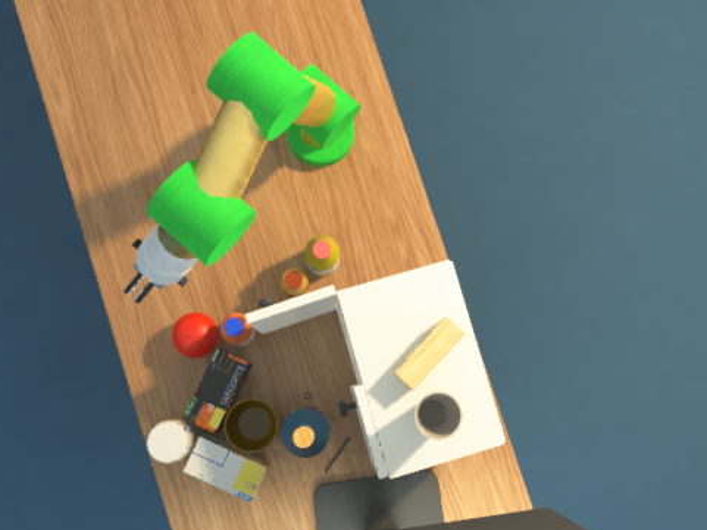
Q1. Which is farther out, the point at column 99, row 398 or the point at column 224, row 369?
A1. point at column 99, row 398

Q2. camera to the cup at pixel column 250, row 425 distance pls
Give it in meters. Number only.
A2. 1.71

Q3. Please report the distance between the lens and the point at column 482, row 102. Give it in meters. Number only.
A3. 2.47

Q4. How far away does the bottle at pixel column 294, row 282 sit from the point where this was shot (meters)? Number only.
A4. 1.64

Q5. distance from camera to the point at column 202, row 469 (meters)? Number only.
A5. 1.62

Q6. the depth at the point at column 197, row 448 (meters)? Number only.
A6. 1.62

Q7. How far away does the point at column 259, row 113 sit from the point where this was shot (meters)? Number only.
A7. 1.20

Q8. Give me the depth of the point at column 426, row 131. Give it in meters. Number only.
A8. 2.46

